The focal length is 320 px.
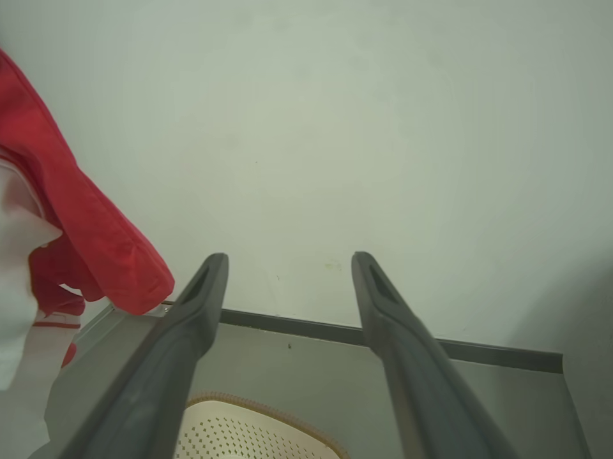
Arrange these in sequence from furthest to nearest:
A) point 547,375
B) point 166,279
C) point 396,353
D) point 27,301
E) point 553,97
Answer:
point 547,375, point 553,97, point 166,279, point 27,301, point 396,353

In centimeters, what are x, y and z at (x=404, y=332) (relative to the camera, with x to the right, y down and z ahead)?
(2.5, 2.7, 7.9)

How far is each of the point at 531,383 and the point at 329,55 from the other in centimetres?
63.0

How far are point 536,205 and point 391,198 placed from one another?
194 mm

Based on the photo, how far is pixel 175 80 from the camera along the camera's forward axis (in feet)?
1.72

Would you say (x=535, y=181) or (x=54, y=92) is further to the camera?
(x=54, y=92)

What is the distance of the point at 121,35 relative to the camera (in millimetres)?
517

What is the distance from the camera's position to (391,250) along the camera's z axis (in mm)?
536

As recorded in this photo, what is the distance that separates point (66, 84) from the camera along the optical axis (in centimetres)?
60.3

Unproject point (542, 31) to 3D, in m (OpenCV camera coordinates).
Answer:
(0.257, -0.216, 0.344)

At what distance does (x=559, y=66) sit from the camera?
1.155ft

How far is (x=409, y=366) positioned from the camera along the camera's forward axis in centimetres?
6.9

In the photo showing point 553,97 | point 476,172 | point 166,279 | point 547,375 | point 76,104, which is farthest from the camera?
point 76,104

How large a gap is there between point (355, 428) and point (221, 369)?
1.048ft

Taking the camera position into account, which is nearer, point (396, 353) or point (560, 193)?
point (396, 353)

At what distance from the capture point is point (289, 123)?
494 mm

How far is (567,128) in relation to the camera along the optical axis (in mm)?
375

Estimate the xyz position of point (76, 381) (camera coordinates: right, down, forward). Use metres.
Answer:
(-0.553, 0.366, 0.703)

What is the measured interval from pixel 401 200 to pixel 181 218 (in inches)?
18.01

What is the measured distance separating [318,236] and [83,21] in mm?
537

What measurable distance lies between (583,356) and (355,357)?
0.38 metres

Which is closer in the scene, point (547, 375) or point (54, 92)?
point (547, 375)

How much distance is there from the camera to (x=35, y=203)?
163 mm
